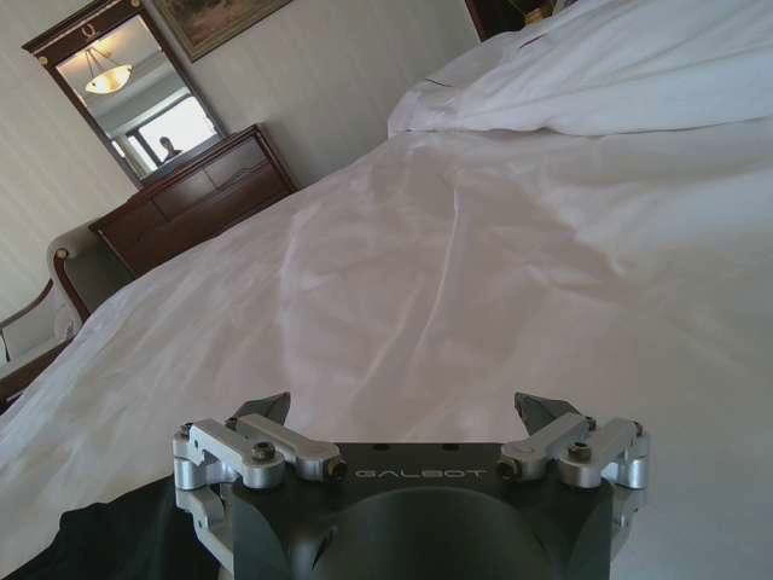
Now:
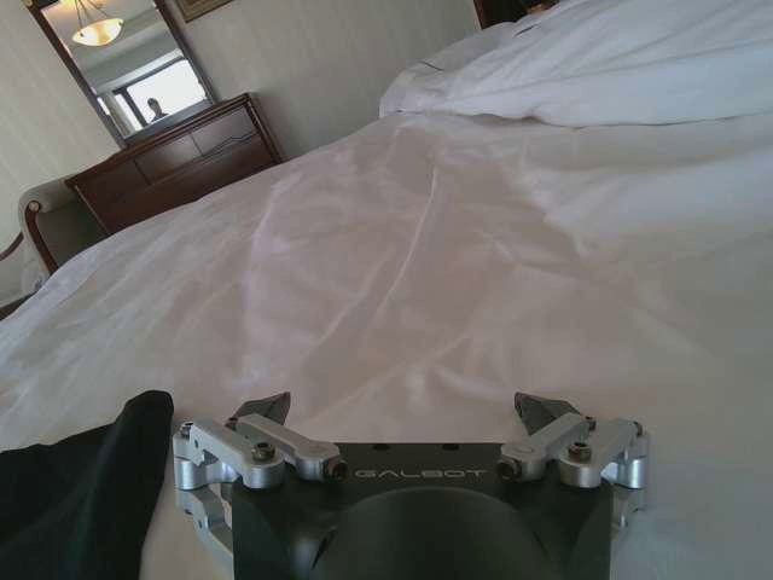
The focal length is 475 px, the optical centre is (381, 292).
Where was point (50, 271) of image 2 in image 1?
[82, 317]
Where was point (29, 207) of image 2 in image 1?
[57, 254]
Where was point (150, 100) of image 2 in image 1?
[162, 139]
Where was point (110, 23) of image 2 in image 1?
[119, 70]
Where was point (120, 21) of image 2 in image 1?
[128, 67]
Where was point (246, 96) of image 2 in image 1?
[255, 127]
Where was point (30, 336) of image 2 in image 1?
[74, 388]
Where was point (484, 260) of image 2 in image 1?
[519, 285]
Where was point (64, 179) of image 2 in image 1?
[88, 224]
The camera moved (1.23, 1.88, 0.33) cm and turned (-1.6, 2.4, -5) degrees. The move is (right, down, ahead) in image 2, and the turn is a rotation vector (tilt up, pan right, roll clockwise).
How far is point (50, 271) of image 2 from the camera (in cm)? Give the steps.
In image 1: (82, 317)
Lens distortion: small
With the camera's turn undone = (82, 317) rotated by (1.6, -2.4, 5) degrees = (53, 276)
Parallax in y = 276 − 271 = 5 px, too small to triangulate
Depth ≈ 262.1 cm
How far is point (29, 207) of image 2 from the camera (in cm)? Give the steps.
In image 1: (57, 254)
Lens distortion: small
With the camera's turn undone = (57, 254) rotated by (1.6, -2.4, 5) degrees = (31, 209)
Parallax in x = 31 − 29 = 2 px, too small to triangulate
Depth ≈ 246.7 cm
